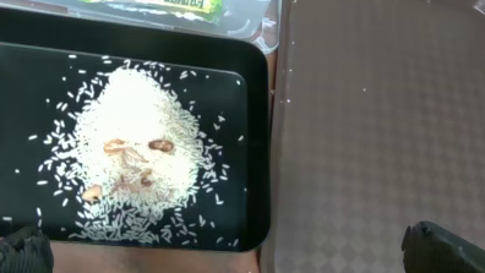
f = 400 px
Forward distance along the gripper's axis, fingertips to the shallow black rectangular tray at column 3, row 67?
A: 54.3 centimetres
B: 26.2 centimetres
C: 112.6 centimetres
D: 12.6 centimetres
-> B
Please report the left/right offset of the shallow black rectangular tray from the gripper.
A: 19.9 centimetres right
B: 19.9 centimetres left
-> B
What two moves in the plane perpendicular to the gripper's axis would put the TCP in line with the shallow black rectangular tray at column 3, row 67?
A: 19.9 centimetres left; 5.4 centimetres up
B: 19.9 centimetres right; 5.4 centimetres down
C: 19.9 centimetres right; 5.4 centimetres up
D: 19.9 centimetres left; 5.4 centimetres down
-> D
